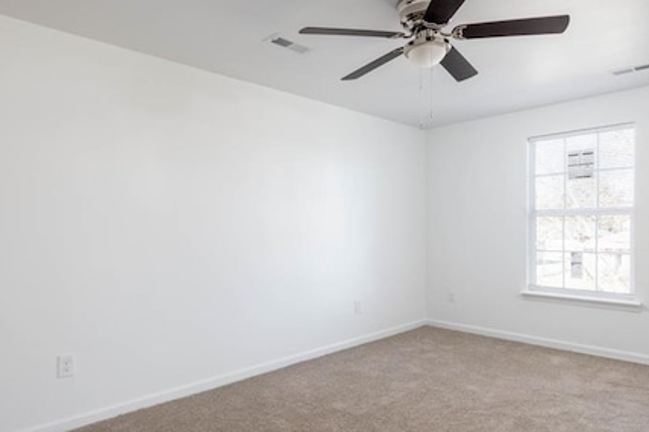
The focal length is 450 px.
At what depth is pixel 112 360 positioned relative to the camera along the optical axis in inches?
115

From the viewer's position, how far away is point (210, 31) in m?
2.75

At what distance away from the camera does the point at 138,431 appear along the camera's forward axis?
2655 millimetres

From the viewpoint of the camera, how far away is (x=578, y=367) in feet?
11.9

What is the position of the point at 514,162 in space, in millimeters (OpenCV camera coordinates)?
(1959, -539, 4556)

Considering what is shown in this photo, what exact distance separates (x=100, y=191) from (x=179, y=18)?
1.16 metres

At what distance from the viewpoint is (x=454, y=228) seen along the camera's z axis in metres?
5.03

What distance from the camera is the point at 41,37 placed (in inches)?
107

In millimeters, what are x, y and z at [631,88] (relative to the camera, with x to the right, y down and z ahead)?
(2636, -1087, 3782)

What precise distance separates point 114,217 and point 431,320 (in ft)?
12.1

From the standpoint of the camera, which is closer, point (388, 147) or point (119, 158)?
point (119, 158)

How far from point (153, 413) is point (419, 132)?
3963 mm

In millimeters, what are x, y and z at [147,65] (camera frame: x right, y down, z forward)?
(-1181, -1006, 3132)

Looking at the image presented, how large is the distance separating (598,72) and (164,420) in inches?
154

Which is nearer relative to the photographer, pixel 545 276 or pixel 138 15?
pixel 138 15

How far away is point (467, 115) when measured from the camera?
15.5 feet

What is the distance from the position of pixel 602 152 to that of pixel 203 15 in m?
3.60

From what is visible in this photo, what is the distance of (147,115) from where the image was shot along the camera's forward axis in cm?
313

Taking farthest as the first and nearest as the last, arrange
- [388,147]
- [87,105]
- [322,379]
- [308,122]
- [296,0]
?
[388,147]
[308,122]
[322,379]
[87,105]
[296,0]

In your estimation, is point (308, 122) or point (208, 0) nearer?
point (208, 0)

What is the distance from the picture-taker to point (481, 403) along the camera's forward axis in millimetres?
2930

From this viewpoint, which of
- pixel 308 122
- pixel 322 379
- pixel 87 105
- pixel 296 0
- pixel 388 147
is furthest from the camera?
pixel 388 147

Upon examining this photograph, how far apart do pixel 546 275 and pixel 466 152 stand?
1.55m
